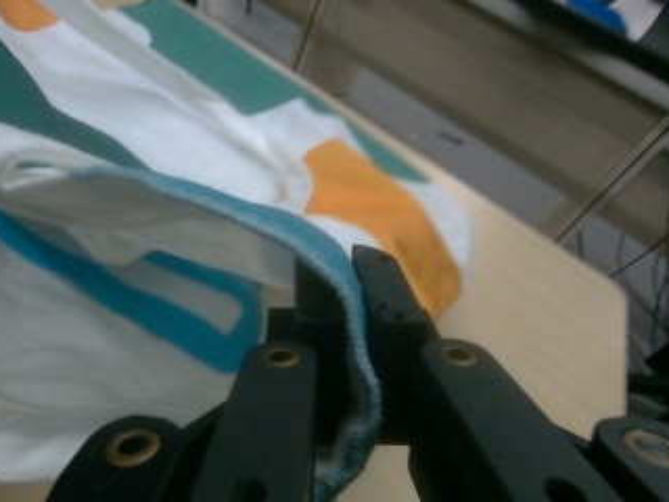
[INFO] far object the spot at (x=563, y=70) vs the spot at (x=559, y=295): The spot at (x=563, y=70)
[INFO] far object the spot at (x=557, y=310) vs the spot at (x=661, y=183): The spot at (x=661, y=183)
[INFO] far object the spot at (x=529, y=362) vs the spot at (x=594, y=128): The spot at (x=594, y=128)
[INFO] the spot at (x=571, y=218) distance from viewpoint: 1.67 m
